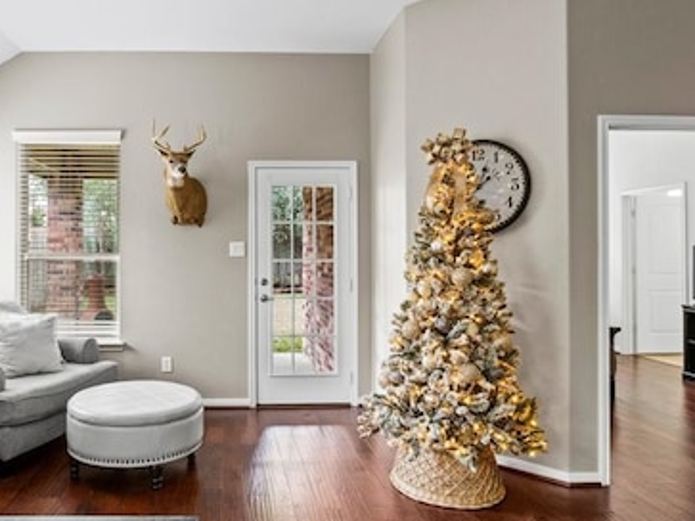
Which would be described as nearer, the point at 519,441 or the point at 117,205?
the point at 519,441

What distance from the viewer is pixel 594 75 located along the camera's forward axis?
3.41 meters

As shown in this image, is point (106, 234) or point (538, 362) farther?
point (106, 234)

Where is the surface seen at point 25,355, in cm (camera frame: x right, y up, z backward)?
(-208, -62, -331)

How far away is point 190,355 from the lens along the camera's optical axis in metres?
4.43

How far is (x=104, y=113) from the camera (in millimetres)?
4277

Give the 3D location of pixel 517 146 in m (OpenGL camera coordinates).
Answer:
(0.96, 0.67, -3.50)

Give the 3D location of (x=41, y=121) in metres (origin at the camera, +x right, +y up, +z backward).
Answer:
(-2.50, 1.14, -4.18)

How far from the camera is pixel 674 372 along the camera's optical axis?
22.6 feet

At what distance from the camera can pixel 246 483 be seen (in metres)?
3.07

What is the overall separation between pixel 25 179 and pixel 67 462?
2367mm

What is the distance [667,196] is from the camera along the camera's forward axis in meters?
7.79

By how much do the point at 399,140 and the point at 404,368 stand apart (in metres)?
1.62

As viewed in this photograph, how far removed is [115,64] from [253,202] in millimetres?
1599

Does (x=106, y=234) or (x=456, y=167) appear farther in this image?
(x=106, y=234)

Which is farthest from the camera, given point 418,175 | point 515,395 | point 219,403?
point 219,403

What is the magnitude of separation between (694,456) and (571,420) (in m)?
1.17

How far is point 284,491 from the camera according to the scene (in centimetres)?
302

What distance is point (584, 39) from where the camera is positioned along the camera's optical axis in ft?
11.1

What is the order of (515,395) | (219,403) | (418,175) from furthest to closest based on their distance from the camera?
(219,403) → (418,175) → (515,395)

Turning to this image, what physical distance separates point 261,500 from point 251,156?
2.68m

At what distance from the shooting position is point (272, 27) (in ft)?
13.3

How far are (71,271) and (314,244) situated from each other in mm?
2027
